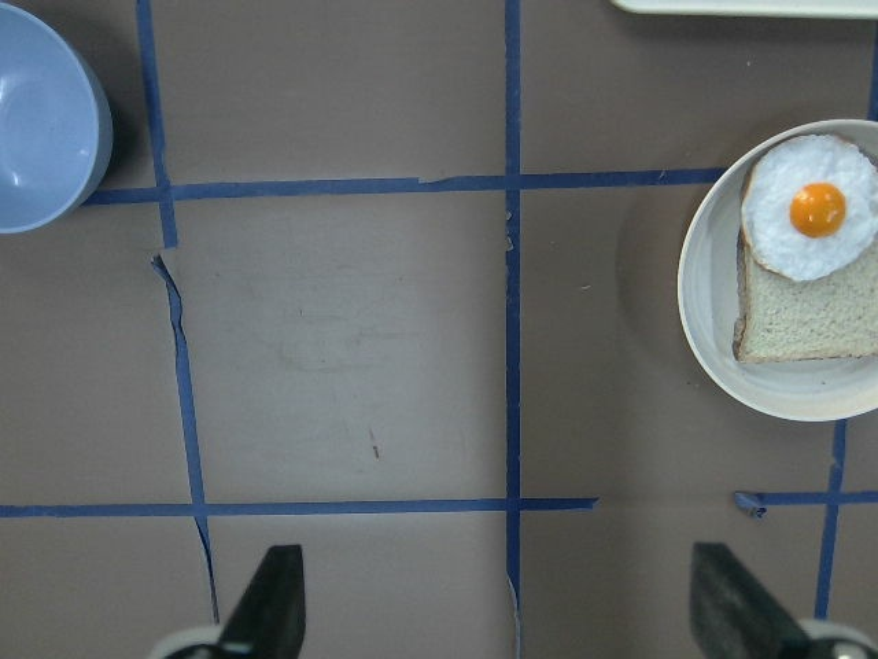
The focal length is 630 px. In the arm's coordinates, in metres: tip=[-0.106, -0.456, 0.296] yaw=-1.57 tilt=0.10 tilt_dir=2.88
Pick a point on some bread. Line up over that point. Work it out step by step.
Bread: at (821, 319)
Going straight down, the gripper lands at: (470, 326)
Gap right in the picture ≈ 0.240 m
Gap up in the picture ≈ 0.007 m
Picture right, in the arm's axes = (cos(yaw), sin(yaw)) = (cos(-1.57), sin(-1.57)) = (0.001, -1.000)
Picture up, in the arm's axes = (-sin(yaw), cos(yaw)) = (1.000, 0.001)
Move = gap right × picture right + gap up × picture up = 0.240 × (0.001, -1.000) + 0.007 × (1.000, 0.001) = (0.007, -0.240) m
Goal = tip + move = (-0.106, -0.456) + (0.007, -0.240) = (-0.099, -0.696) m
Distance to move = √(0.007² + (-0.240)²) = 0.240 m
Lined up to begin with (within 0.02 m)? 0.240 ≥ 0.02, so no
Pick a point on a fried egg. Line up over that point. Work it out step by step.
Fried egg: at (810, 209)
Going straight down, the gripper lands at: (470, 326)
Gap right in the picture ≈ 0.217 m
Gap up in the picture ≈ 0.082 m
Picture right, in the arm's axes = (cos(yaw), sin(yaw)) = (cos(-1.57), sin(-1.57)) = (0.001, -1.000)
Picture up, in the arm's axes = (-sin(yaw), cos(yaw)) = (1.000, 0.001)
Move = gap right × picture right + gap up × picture up = 0.217 × (0.001, -1.000) + 0.082 × (1.000, 0.001) = (0.082, -0.217) m
Goal = tip + move = (-0.106, -0.456) + (0.082, -0.217) = (-0.024, -0.673) m
Distance to move = √(0.082² + (-0.217)²) = 0.232 m
Lined up to begin with (within 0.02 m)? 0.232 ≥ 0.02, so no
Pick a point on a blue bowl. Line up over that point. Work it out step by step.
Blue bowl: at (56, 122)
Going straight down, the gripper lands at: (470, 326)
Gap right in the picture ≈ -0.282 m
Gap up in the picture ≈ 0.146 m
Picture right, in the arm's axes = (cos(yaw), sin(yaw)) = (cos(-1.57), sin(-1.57)) = (0.001, -1.000)
Picture up, in the arm's axes = (-sin(yaw), cos(yaw)) = (1.000, 0.001)
Move = gap right × picture right + gap up × picture up = -0.282 × (0.001, -1.000) + 0.146 × (1.000, 0.001) = (0.146, 0.282) m
Goal = tip + move = (-0.106, -0.456) + (0.146, 0.282) = (0.040, -0.174) m
Distance to move = √(0.146² + 0.282²) = 0.318 m
Lined up to begin with (within 0.02 m)? 0.318 ≥ 0.02, so no
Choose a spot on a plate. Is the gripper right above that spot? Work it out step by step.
Plate: at (815, 390)
Going straight down, the gripper lands at: (470, 326)
Gap right in the picture ≈ 0.248 m
Gap up in the picture ≈ -0.047 m
Picture right, in the arm's axes = (cos(yaw), sin(yaw)) = (cos(-1.57), sin(-1.57)) = (0.001, -1.000)
Picture up, in the arm's axes = (-sin(yaw), cos(yaw)) = (1.000, 0.001)
Move = gap right × picture right + gap up × picture up = 0.248 × (0.001, -1.000) + (-0.047) × (1.000, 0.001) = (-0.047, -0.248) m
Goal = tip + move = (-0.106, -0.456) + (-0.047, -0.248) = (-0.153, -0.704) m
Distance to move = √((-0.047)² + (-0.248)²) = 0.252 m
Lined up (within 0.02 m)? 0.252 ≥ 0.02, so no
